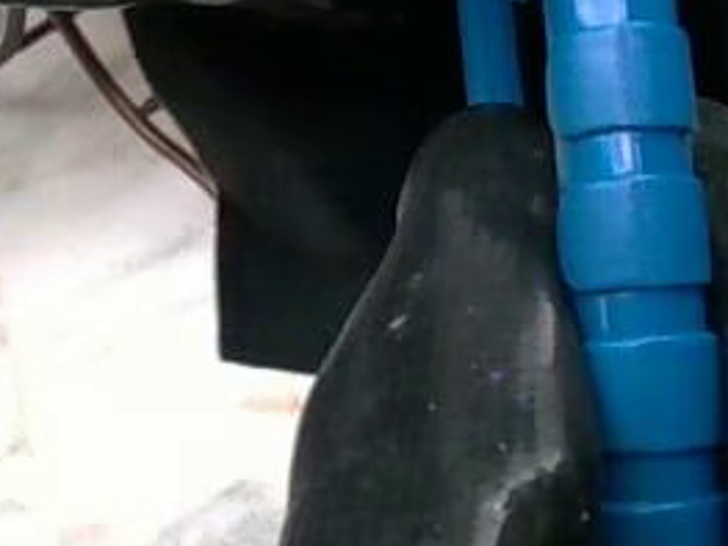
Next: the spot at pixel [602, 486] or the spot at pixel [203, 539], which is closer to the camera?
Answer:
the spot at pixel [602, 486]
Is it the spot at pixel [203, 439] or the spot at pixel [615, 220] that's farther from the camera?
Answer:
the spot at pixel [203, 439]
Okay, the spot at pixel [693, 303] versus the spot at pixel [76, 464]: which one's closer to the camera?
Answer:
the spot at pixel [693, 303]
Could you work out the distance between the spot at pixel [76, 464] and the spot at pixel [300, 486] (centimeters)?
Answer:
104.2 cm
